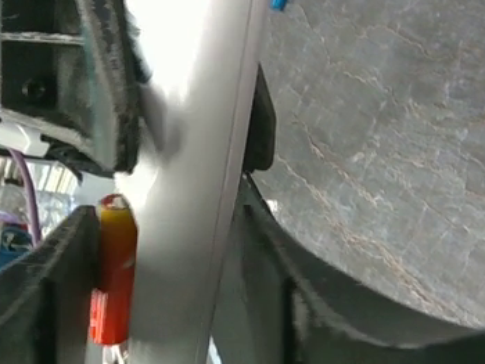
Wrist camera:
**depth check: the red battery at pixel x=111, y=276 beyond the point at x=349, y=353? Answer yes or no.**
Yes.

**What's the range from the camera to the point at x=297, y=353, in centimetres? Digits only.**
9.1

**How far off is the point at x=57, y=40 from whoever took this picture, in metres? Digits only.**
0.151

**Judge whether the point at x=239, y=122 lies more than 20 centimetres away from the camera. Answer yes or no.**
No.

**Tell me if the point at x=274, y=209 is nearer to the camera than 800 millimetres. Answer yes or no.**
Yes.

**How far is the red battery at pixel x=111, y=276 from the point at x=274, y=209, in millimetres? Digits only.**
295

